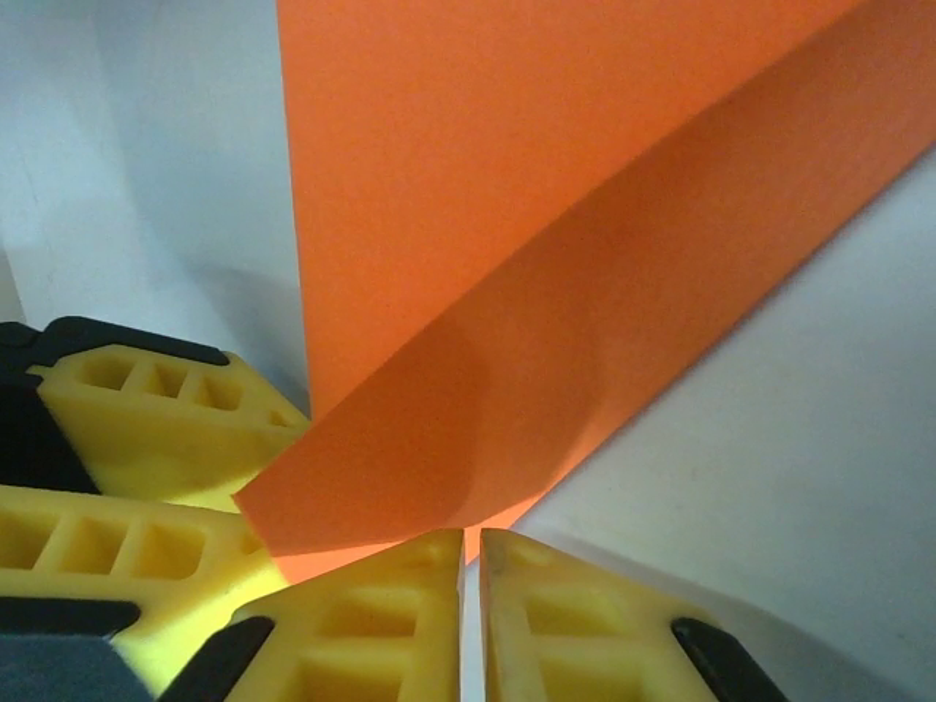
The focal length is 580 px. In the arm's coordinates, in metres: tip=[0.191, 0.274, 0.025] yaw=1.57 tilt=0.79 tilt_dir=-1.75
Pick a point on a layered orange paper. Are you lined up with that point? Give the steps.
Layered orange paper: at (550, 196)
Where the gripper would land if lowered vertically: (520, 525)
Error right in the image: about -0.001 m
Error up in the image: about 0.056 m
Image right, in the arm's axes = (cos(yaw), sin(yaw)) = (cos(1.57), sin(1.57)) = (0.001, 1.000)
Image up, in the arm's axes = (-sin(yaw), cos(yaw)) = (-1.000, 0.001)
Move = error right * image right + error up * image up = -0.001 * (0.001, 1.000) + 0.056 * (-1.000, 0.001) = (-0.056, -0.001) m
Goal = tip + move = (0.191, 0.274) + (-0.056, -0.001) = (0.135, 0.273) m
Length of the move = sqrt((-0.056)^2 + (-0.001)^2) = 0.056 m
Lined up (within 0.02 m)? 0.056 >= 0.02, so no
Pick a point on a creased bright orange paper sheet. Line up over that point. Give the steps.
Creased bright orange paper sheet: at (454, 438)
Where the gripper would land if lowered vertically: (520, 525)
Error right in the image: about -0.013 m
Error up in the image: about 0.014 m
Image right, in the arm's axes = (cos(yaw), sin(yaw)) = (cos(1.57), sin(1.57)) = (0.001, 1.000)
Image up, in the arm's axes = (-sin(yaw), cos(yaw)) = (-1.000, 0.001)
Move = error right * image right + error up * image up = -0.013 * (0.001, 1.000) + 0.014 * (-1.000, 0.001) = (-0.014, -0.013) m
Goal = tip + move = (0.191, 0.274) + (-0.014, -0.013) = (0.177, 0.261) m
Length of the move = sqrt((-0.014)^2 + (-0.013)^2) = 0.019 m
Already lined up (within 0.02 m)? 0.019 < 0.02, so yes
